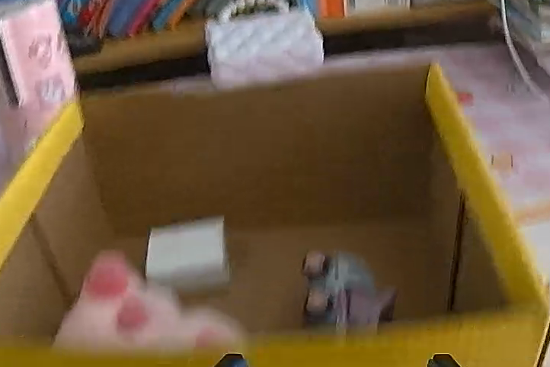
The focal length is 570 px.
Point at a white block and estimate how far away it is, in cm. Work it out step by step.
Position in the image: (189, 252)
Edge pixels: (144, 263), (227, 250)
Apparent span = sqrt((227 - 144)^2 + (263 - 250)^2) = 84 px
True span ≈ 5.3 cm
Distance from the camera = focal length * true span / apparent span = 570 * 5.3 / 84 = 36.0 cm
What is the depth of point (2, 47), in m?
0.392
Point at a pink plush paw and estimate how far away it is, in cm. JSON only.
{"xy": [134, 309], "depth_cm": 24.8}
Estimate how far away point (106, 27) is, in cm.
65.9
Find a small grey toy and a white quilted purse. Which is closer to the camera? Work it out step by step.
Small grey toy: at (347, 294), depth ≈ 29.5 cm
White quilted purse: at (265, 43), depth ≈ 58.2 cm
Compare the depths: 29.5 < 58.2
Closer: small grey toy
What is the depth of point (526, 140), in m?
0.486
